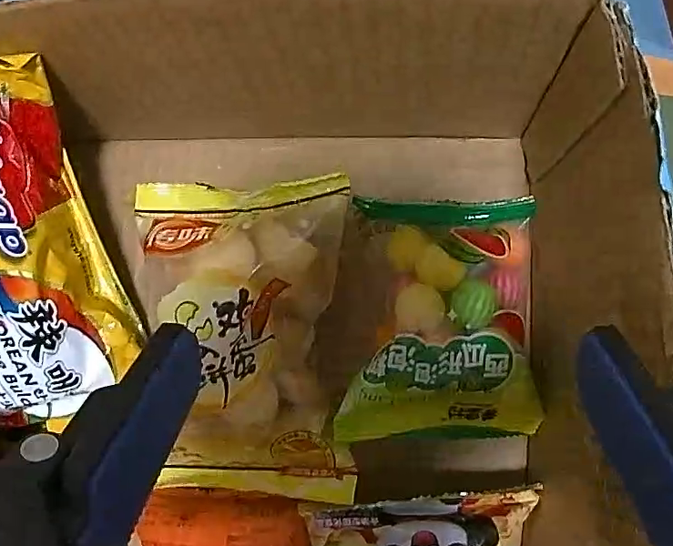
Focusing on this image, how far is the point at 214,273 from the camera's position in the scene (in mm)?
184

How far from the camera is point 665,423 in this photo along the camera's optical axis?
0.077 meters

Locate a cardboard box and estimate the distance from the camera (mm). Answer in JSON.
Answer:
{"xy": [583, 127], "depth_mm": 152}

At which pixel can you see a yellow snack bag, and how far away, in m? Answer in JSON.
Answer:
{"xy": [235, 291], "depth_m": 0.182}

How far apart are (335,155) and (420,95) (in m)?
0.050

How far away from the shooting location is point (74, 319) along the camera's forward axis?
0.642ft

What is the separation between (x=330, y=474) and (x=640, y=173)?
134 millimetres

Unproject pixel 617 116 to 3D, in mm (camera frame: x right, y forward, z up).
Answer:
(73, 128, 39)

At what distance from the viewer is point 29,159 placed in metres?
0.182

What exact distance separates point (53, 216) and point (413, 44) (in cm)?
14.4

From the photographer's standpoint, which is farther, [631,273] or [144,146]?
[144,146]

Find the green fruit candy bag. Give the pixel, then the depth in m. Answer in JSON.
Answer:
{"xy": [446, 318], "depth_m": 0.181}

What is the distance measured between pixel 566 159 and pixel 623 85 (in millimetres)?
48

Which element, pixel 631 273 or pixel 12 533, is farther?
pixel 631 273

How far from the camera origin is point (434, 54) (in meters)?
0.158

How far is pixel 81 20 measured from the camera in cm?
14.4

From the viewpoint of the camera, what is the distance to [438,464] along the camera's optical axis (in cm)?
20.9

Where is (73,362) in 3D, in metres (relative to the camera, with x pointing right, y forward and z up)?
(-0.100, 0.197, -0.037)

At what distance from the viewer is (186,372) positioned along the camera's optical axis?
0.355 feet

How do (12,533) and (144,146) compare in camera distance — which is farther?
(144,146)
